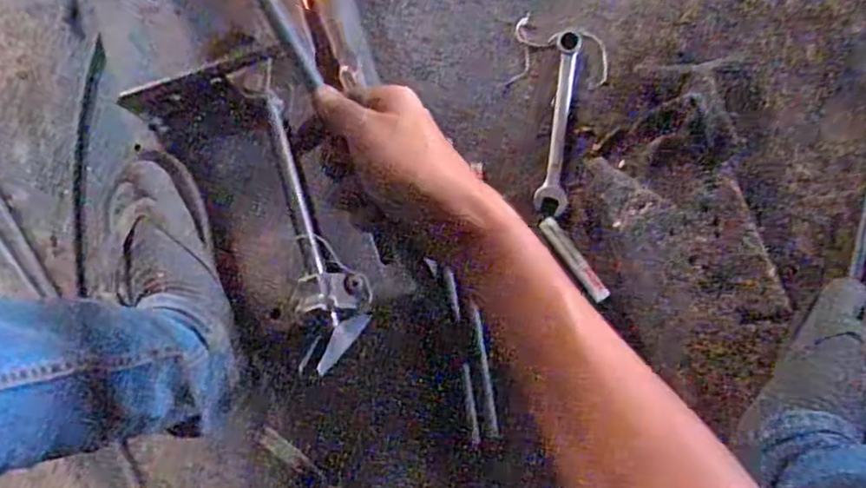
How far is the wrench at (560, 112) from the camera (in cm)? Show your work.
Opposite edges: (564, 32), (549, 214)
Real size across the view ~ 19.2 cm
Size in pixels = sqrt((564 - 549)**2 + (214 - 32)**2) = 183 px
Focal length ~ 630 px
Depth = focal length * real size / size in pixels = 630 * 19.2 / 183 = 66.1 cm
